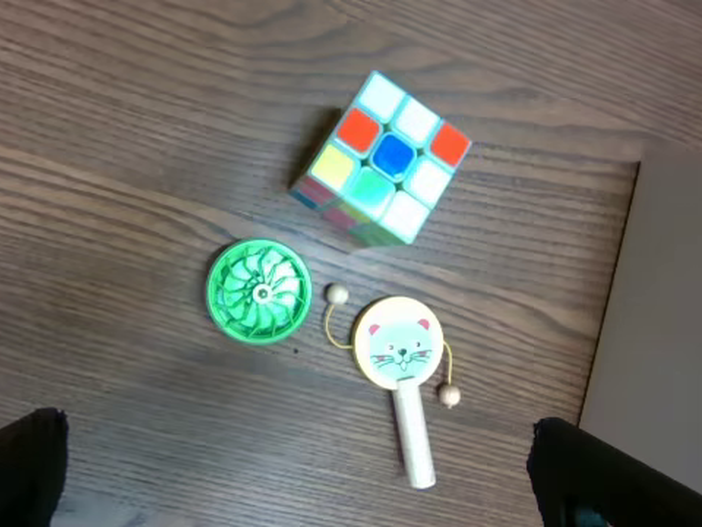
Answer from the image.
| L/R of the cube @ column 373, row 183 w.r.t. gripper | right |
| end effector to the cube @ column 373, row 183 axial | 5.1 in |
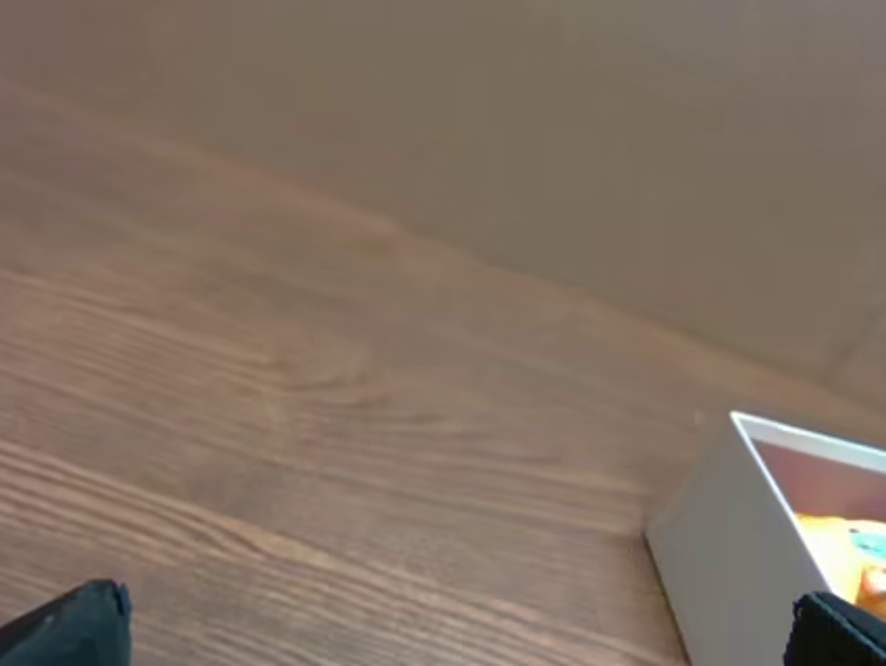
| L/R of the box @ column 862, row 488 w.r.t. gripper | right |
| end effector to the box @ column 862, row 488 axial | 9.4 in |
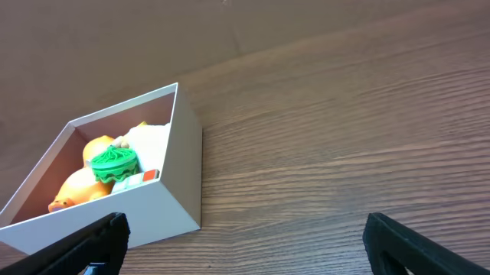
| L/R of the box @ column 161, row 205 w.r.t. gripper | left |
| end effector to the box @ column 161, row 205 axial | 4.8 in |
